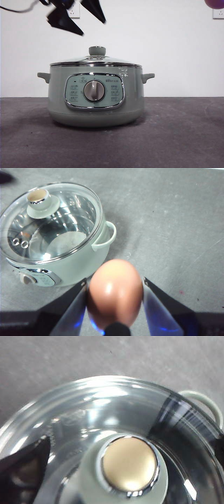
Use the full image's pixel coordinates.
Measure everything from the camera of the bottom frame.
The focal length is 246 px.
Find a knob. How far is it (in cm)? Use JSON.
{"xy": [129, 466], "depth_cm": 18.3}
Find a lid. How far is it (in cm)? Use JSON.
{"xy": [98, 404], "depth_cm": 30.1}
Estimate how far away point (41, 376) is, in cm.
44.5
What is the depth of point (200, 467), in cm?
27.6
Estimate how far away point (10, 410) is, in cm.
39.8
